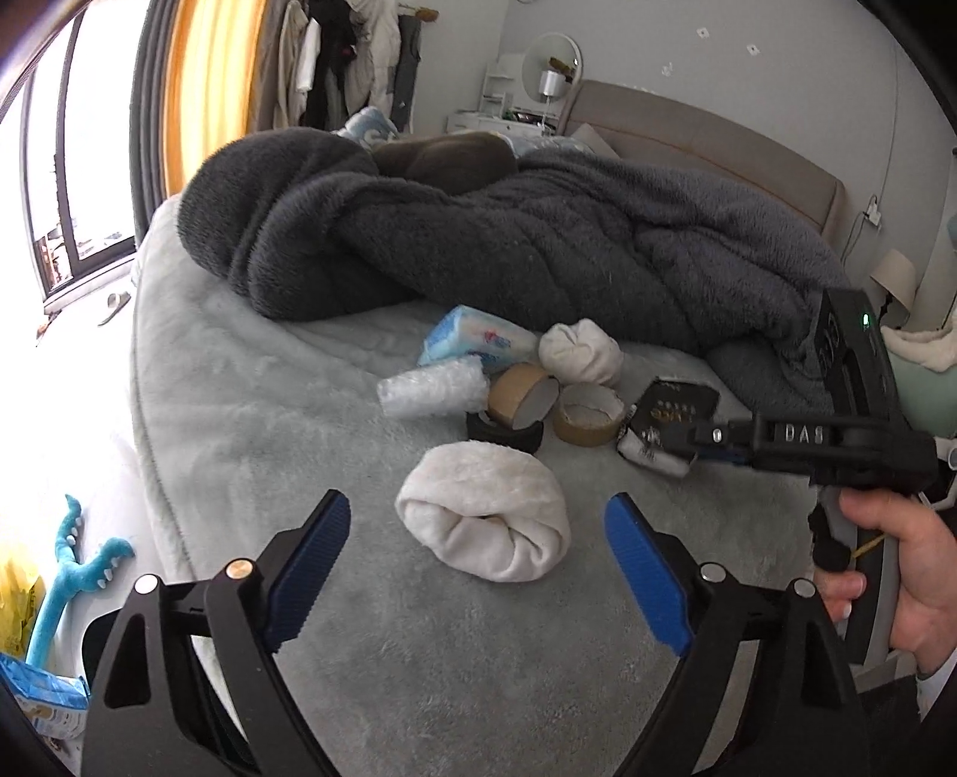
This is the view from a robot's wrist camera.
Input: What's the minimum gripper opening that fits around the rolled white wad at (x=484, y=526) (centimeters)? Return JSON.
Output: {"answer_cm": 7.5}
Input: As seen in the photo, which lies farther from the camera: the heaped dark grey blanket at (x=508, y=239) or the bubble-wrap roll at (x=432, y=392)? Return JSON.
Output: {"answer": "heaped dark grey blanket"}
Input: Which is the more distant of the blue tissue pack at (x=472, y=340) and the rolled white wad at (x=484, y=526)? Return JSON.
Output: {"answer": "blue tissue pack"}
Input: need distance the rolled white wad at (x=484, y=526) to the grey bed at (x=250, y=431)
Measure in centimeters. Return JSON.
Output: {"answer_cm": 14.7}
